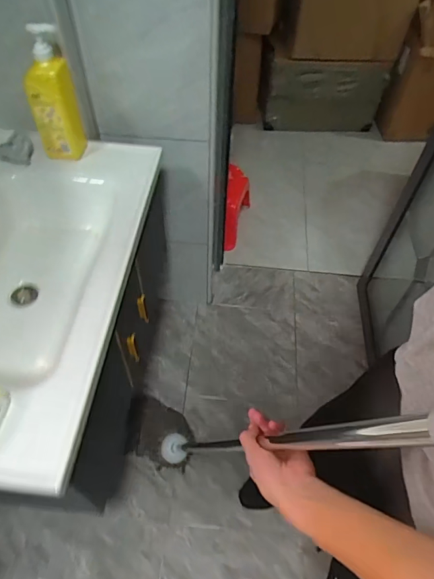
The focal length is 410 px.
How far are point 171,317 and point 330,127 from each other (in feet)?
5.032

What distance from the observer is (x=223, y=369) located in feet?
5.059

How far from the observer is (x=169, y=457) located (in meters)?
1.213

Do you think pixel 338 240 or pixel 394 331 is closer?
pixel 394 331

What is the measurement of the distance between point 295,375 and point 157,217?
745mm

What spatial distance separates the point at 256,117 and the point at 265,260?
35.41 inches

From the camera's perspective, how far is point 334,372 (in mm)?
1479

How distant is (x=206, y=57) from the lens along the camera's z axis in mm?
1010

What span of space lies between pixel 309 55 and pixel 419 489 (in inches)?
84.98

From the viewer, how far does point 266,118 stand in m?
2.296

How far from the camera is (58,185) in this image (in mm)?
968

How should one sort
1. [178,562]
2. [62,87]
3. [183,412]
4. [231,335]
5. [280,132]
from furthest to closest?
[280,132], [231,335], [183,412], [178,562], [62,87]

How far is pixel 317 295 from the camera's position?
5.773ft

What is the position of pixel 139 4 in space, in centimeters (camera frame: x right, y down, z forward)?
(-16.6, -61.3, 88.9)

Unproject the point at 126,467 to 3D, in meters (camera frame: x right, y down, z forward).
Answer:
(-0.283, 0.561, 1.304)

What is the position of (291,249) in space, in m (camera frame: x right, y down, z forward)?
(0.348, -0.189, 1.942)

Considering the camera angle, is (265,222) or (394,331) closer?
(394,331)

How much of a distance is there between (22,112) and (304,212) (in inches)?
57.20

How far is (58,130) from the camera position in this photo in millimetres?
946

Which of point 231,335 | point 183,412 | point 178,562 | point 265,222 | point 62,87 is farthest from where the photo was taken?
point 265,222

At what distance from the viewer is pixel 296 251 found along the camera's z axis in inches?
76.95

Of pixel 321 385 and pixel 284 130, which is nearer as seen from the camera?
pixel 321 385

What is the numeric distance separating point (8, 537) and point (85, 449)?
330mm
